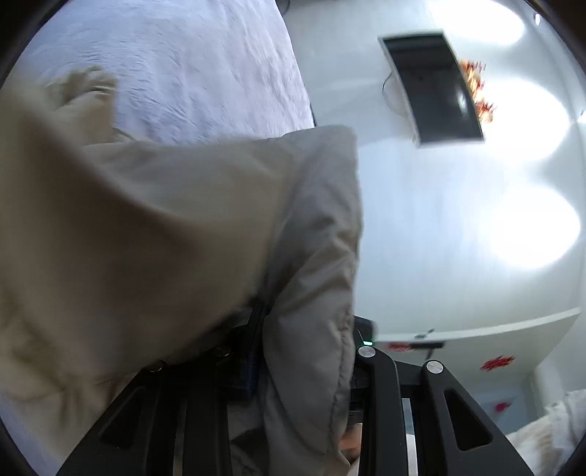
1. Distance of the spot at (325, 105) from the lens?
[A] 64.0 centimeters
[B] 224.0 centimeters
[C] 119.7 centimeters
C
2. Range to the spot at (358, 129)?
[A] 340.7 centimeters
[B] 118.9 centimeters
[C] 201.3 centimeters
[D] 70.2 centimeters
B
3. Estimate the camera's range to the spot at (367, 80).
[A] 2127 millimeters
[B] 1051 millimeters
B
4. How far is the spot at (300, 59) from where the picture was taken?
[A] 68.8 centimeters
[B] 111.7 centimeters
B
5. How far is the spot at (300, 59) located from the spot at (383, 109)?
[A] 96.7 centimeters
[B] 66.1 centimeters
B
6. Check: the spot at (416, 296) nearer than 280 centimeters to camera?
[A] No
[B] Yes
B
